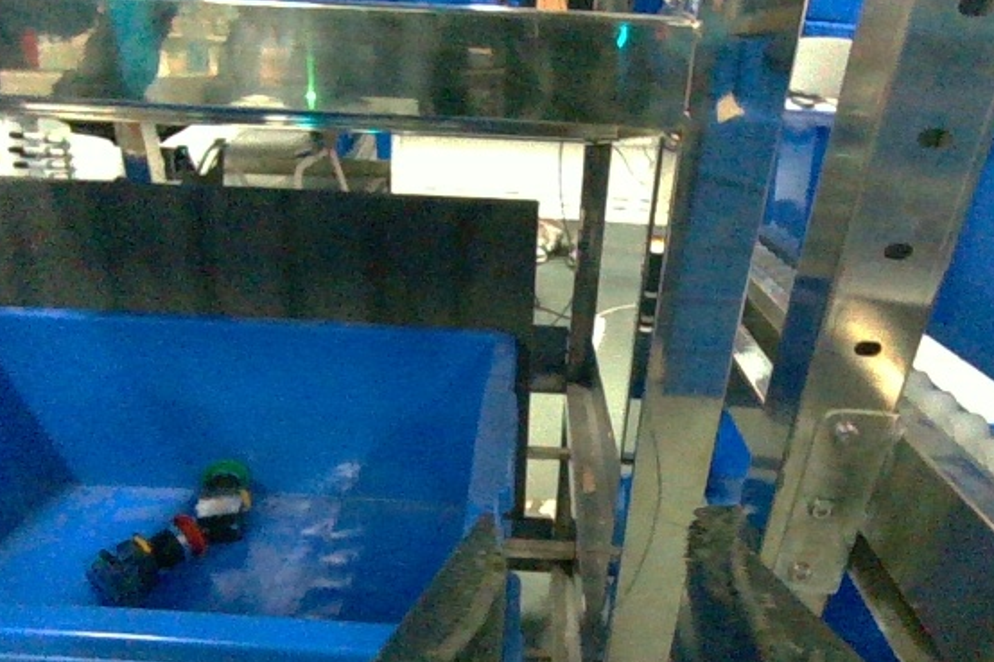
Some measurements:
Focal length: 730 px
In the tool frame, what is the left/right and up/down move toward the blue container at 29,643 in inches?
Left: 7.9 inches; down: 6.2 inches
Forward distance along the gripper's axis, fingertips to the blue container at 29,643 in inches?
Roughly 4.2 inches
